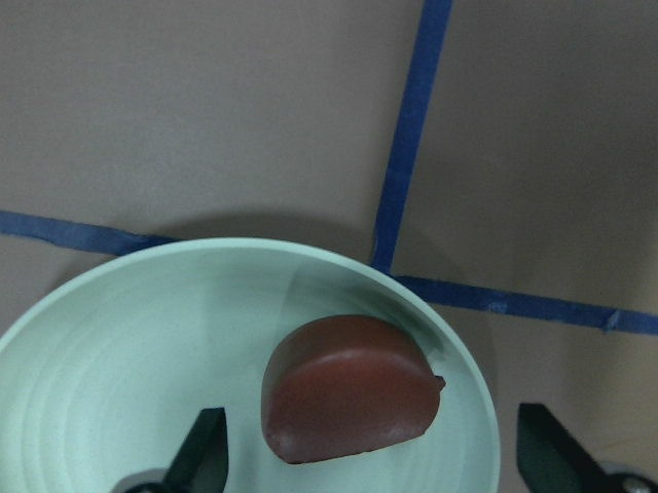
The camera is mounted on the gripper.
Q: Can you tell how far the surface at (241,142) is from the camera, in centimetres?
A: It's 16.9 cm away.
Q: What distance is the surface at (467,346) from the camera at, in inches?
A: 7.9 in.
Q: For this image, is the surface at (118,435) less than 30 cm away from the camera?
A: yes
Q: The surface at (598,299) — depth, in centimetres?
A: Roughly 20.1 cm.
